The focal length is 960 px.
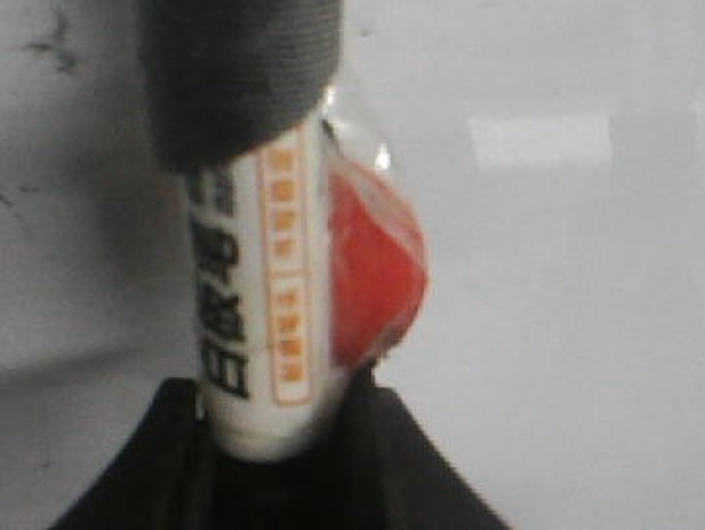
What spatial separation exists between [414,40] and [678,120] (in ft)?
0.141

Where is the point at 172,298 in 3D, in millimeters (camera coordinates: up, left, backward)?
(-5, 28, -146)

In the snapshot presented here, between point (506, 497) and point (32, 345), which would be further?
point (506, 497)

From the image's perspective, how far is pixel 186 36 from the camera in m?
0.086

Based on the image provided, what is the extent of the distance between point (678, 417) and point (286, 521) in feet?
0.352

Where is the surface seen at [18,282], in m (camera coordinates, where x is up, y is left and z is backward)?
(-0.003, 0.050, -0.141)

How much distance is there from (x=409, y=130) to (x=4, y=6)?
5.7 centimetres

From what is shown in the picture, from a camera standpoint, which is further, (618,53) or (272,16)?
(618,53)

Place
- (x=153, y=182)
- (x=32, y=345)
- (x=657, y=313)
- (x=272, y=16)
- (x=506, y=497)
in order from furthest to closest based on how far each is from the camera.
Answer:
(x=506, y=497)
(x=657, y=313)
(x=32, y=345)
(x=153, y=182)
(x=272, y=16)

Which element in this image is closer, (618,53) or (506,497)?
(618,53)

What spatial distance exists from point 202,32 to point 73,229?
0.058 meters

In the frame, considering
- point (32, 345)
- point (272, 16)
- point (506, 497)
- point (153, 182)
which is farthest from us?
point (506, 497)

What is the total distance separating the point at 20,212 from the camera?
131mm

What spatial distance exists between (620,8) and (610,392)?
8.3 cm

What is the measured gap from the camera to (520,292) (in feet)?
0.539

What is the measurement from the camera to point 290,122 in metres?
0.091

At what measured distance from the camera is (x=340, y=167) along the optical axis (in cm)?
10.5

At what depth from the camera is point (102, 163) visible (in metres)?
0.127

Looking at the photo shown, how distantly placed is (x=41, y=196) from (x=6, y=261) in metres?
0.014

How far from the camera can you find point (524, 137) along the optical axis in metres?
0.141

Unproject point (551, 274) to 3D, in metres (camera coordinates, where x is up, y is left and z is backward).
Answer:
(-0.002, -0.033, -0.162)

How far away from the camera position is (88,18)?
11.4cm

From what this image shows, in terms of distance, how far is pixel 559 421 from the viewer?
0.192m
